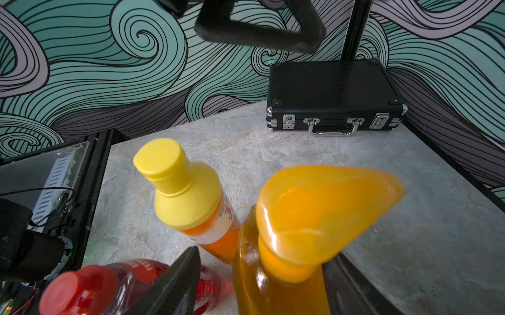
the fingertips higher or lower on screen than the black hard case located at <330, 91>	lower
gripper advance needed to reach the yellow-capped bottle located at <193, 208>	0.036m
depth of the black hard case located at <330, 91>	0.425m
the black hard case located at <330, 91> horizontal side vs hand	right
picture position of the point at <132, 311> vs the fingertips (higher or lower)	lower
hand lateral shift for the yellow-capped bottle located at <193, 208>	left: 0.047m
